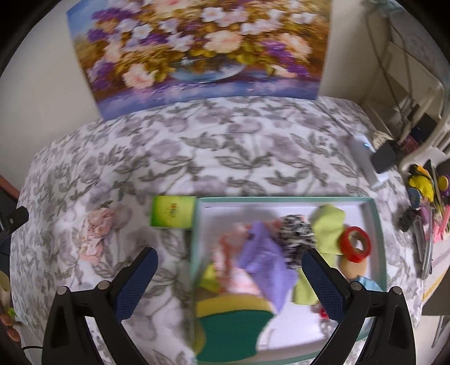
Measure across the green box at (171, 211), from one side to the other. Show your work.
Actual size ~ 4.6 cm
Edge pixels: (171, 228), (173, 195)
Size in pixels = sqrt((173 - 171)**2 + (228 - 195)**2) = 33 px
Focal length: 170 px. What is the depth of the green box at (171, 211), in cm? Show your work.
Depth = focal length * actual size / size in pixels = 170 * 4.6 / 33 = 23.7 cm
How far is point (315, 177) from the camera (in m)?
0.271
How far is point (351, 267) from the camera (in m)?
0.189
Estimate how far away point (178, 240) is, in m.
0.235
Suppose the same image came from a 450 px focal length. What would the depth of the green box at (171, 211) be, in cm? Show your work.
Depth = focal length * actual size / size in pixels = 450 * 4.6 / 33 = 62.7 cm
